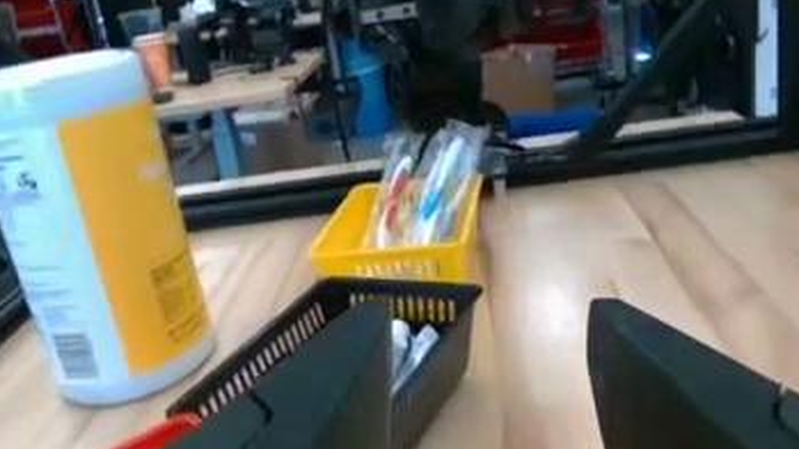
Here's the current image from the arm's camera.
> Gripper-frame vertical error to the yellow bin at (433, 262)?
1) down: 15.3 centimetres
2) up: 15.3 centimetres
1)
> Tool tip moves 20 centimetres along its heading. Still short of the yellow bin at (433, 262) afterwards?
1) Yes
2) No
1)
